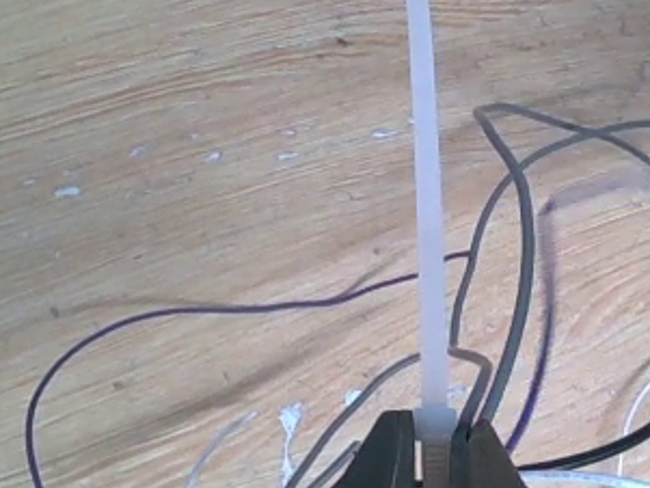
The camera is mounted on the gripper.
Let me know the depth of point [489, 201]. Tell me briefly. Somewhere near 33.0 cm.
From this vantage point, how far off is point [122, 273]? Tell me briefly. 31.2 cm or so.
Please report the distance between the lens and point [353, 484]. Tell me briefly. 10.5 cm or so.
